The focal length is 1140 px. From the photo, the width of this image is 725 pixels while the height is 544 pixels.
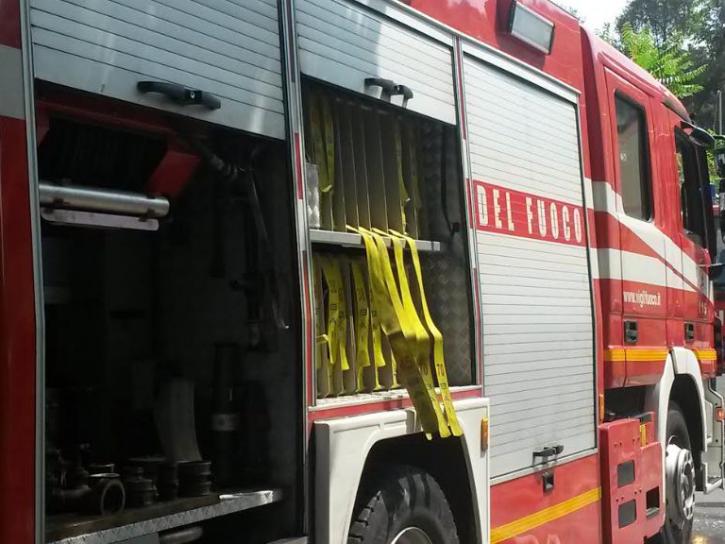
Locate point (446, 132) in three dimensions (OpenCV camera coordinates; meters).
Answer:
(0.34, -0.55, 4.54)

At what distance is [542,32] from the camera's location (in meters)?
5.48

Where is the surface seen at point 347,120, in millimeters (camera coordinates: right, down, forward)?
(-54, -556, 4189)

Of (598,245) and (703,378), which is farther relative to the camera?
(703,378)

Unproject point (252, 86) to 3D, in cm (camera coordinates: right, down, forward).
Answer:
(-32, -54, 335)

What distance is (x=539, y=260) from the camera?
5.24 meters

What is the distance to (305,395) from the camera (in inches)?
138

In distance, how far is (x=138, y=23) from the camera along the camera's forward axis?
2.95 meters

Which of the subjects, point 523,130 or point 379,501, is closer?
point 379,501

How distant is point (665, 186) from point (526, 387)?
267cm

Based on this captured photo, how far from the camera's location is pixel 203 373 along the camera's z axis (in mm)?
3760

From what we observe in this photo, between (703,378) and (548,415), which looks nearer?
(548,415)

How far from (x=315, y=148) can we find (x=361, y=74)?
301mm

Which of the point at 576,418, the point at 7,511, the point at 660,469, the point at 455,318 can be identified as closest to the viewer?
the point at 7,511

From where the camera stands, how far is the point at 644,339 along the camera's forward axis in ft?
21.6

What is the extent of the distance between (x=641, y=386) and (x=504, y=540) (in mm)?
2450

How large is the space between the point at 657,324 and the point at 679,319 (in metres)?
0.53

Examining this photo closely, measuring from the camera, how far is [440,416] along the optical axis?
4.03m

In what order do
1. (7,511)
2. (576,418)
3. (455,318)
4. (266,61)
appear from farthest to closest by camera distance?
(576,418)
(455,318)
(266,61)
(7,511)

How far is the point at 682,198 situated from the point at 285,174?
4.96 m

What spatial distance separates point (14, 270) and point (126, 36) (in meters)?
0.73

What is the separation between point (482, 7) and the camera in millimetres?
4929

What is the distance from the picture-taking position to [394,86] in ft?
13.4
